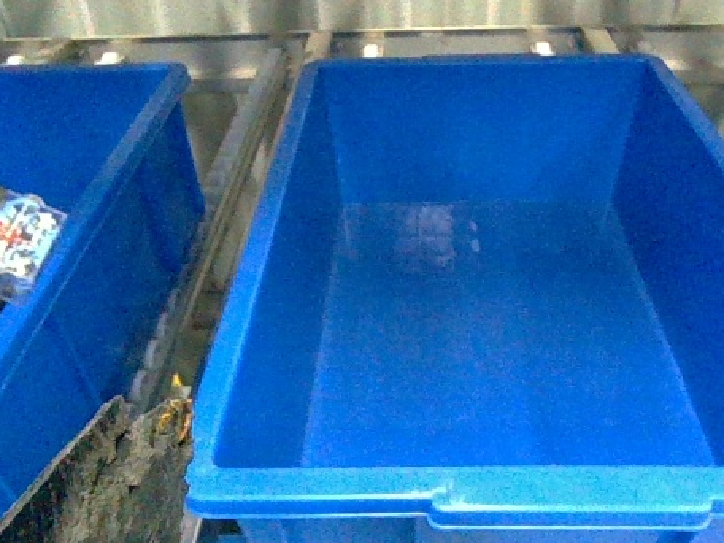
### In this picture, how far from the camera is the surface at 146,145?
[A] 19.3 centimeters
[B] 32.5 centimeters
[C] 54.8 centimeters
C

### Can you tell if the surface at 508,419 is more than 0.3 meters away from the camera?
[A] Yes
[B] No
A

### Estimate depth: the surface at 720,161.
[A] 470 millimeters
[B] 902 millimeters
A

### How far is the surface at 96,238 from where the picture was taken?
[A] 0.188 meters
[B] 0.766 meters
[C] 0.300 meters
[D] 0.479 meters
D

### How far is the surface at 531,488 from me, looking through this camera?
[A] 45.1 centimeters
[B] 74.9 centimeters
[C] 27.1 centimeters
C

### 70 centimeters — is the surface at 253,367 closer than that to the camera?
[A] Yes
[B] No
A

